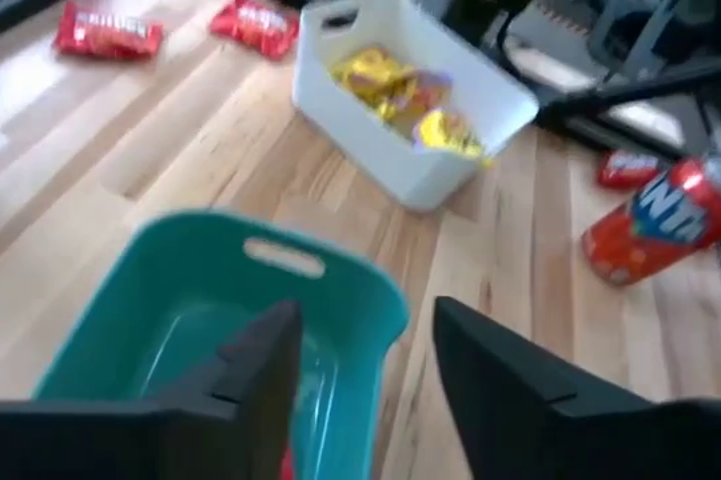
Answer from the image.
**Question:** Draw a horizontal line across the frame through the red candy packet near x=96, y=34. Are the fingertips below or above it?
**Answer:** below

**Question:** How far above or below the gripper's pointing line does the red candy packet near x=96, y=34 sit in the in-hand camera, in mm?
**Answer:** up 100

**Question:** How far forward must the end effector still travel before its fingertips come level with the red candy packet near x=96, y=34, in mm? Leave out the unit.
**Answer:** 319

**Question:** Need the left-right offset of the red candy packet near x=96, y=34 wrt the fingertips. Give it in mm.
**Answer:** left 218

